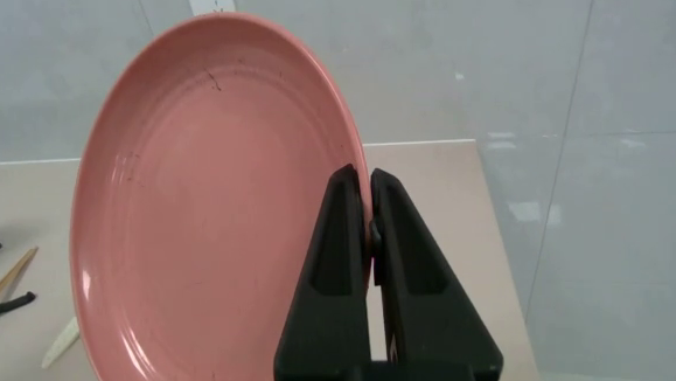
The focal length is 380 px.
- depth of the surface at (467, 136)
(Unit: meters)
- 0.755 meters.
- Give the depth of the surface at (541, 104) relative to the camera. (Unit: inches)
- Approximately 27.1 inches.
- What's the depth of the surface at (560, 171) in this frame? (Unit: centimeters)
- Somewhere near 76.6 centimeters.
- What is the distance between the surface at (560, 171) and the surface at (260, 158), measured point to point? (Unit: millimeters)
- About 782 millimeters.
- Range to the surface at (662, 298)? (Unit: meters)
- 0.927 meters or so.
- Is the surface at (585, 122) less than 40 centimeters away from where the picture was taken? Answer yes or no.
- no
